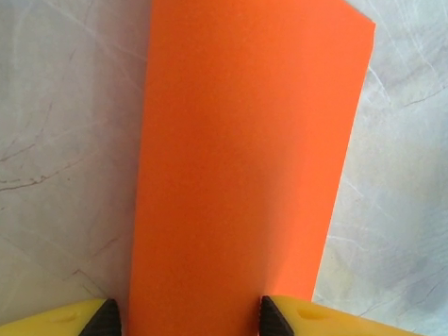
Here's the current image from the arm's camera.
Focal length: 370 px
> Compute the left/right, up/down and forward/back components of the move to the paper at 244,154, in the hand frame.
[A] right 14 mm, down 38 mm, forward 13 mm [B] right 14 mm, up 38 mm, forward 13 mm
[B] right 14 mm, up 38 mm, forward 13 mm
